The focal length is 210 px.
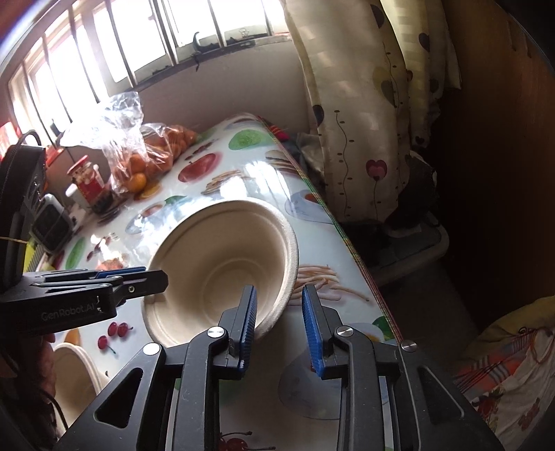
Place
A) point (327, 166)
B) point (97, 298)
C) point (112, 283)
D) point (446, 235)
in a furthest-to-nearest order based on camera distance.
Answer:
point (446, 235) → point (327, 166) → point (112, 283) → point (97, 298)

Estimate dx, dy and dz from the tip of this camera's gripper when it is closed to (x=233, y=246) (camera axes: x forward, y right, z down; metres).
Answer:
(0.057, -0.039, -0.027)

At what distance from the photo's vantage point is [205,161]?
37.2 cm

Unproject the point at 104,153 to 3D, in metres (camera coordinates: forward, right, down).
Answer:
(0.337, -0.387, -0.185)

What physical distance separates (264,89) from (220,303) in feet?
1.896

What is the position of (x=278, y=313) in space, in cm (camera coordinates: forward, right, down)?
(10.3, 0.1, 3.9)

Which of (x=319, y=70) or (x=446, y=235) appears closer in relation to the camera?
(x=319, y=70)

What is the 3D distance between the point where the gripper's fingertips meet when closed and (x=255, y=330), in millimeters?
33

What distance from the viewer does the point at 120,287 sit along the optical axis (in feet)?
0.349

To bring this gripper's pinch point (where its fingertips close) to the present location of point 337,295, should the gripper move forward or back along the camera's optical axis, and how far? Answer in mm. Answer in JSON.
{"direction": "forward", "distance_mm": 26}

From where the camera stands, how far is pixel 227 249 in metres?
0.187

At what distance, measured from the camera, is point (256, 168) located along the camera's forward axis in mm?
292

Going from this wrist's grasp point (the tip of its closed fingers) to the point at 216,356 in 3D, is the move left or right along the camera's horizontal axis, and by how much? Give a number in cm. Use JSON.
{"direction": "left", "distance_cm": 2.3}

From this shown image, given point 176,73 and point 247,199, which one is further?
point 176,73

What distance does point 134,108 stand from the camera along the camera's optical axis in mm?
353

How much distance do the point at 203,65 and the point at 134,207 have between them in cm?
42.1

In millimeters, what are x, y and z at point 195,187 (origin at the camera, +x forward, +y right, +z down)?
(319, -130, -78)

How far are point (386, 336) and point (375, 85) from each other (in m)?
0.356

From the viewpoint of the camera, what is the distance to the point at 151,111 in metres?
0.462

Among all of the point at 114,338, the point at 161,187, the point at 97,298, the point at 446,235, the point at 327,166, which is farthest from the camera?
the point at 446,235

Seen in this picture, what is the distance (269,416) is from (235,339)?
0.092m

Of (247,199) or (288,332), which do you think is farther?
(247,199)

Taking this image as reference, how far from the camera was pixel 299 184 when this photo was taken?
0.259 metres

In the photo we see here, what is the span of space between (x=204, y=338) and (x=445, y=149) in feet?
2.651

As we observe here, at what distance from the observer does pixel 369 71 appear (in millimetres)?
248

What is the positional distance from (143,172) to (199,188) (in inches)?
6.46

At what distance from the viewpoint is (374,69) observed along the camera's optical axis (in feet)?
0.793
